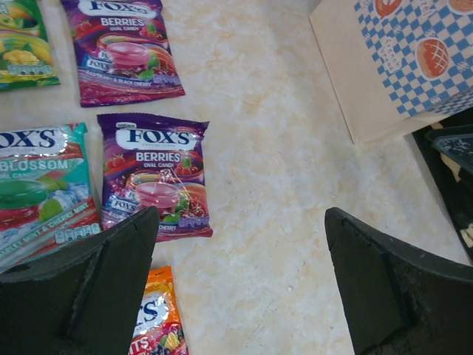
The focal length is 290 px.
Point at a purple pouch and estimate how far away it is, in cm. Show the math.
Position in the image: (153, 159)
Edges: (104, 178), (203, 174)
Size in pixels = √((203 − 104)² + (178 − 174)²) = 99 px
True size ≈ 12.0 cm
Distance = focal length × true size ÷ size in pixels = 290 × 12.0 ÷ 99 = 35.2 cm
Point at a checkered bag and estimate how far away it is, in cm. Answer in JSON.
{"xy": [417, 40], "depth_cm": 39.8}
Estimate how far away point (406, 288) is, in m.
0.08
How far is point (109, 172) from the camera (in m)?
0.33
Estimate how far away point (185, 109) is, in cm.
41.8
